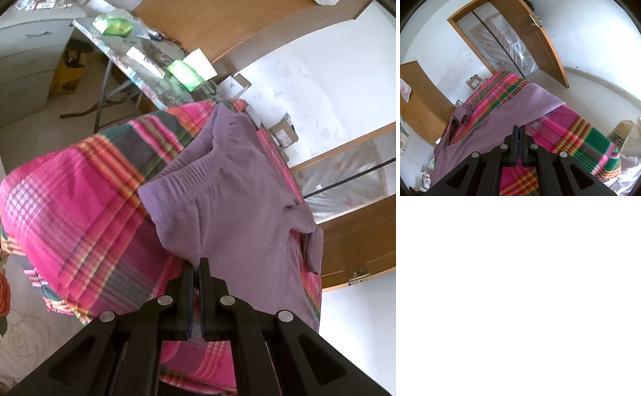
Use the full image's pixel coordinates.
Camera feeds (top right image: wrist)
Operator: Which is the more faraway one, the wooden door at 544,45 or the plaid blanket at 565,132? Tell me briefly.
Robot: My answer is the wooden door.
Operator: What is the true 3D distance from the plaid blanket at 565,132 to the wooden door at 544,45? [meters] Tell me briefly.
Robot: Looks like 1.08 m.
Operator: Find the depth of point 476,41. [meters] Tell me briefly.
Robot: I'd say 1.33 m.
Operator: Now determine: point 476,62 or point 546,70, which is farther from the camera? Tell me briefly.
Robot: The farther one is point 546,70.
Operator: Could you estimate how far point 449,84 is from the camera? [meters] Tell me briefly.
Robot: Roughly 1.28 m from the viewpoint.
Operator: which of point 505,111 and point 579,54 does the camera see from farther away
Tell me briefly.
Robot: The farther one is point 579,54.
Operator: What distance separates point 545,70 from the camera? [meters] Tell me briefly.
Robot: The camera is 1.59 m from point 545,70.
